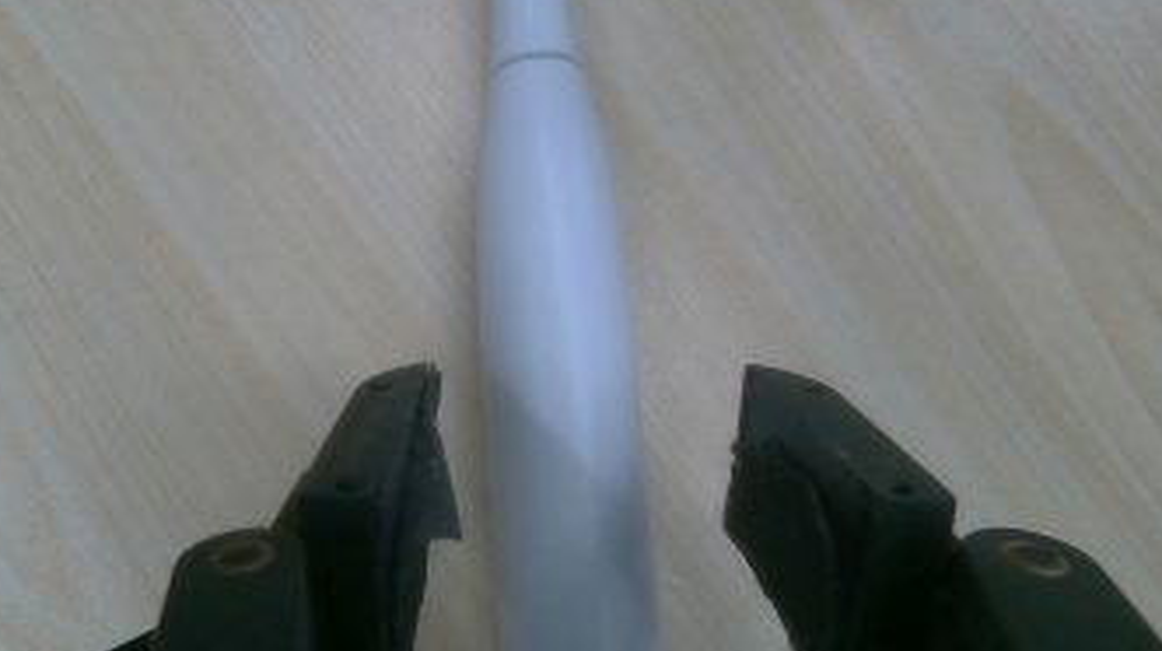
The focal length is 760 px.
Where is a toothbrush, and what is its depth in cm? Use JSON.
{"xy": [575, 600], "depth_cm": 11.3}
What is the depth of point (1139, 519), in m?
0.144
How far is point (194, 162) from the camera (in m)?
0.134
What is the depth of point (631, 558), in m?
0.106
